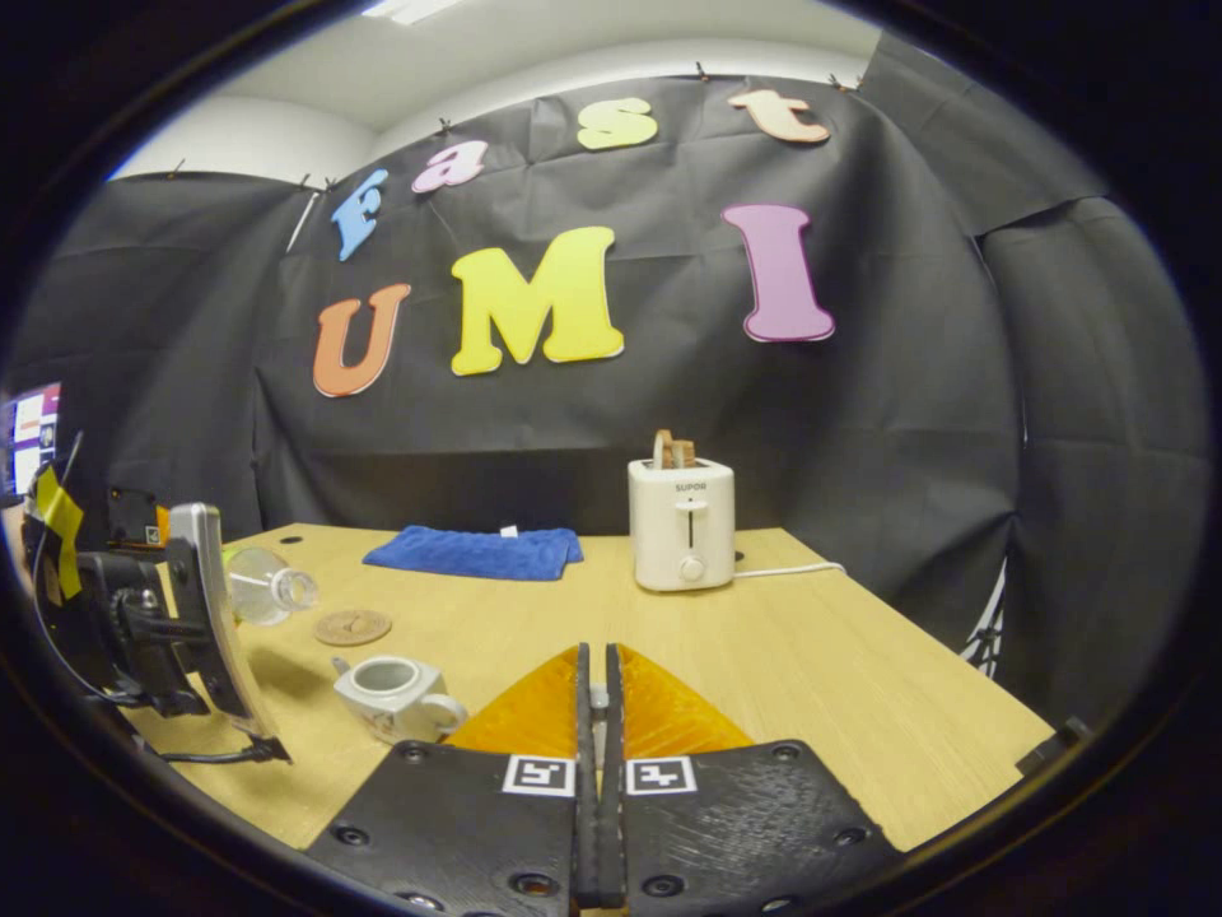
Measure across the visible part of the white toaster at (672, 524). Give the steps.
Actual size ≈ 12.6 cm
Edge pixels: (629, 524), (733, 524)
Size in the image = 733 - 629 = 104 px
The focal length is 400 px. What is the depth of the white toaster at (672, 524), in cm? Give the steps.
Distance from the camera = focal length · actual size / size in the image = 400 · 12.6 / 104 = 48.5 cm
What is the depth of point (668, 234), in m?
0.636
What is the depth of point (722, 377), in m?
0.633
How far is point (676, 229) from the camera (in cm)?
63.0
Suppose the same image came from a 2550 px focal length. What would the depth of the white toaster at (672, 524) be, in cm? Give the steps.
Distance from the camera = focal length · actual size / size in the image = 2550 · 12.6 / 104 = 308.9 cm
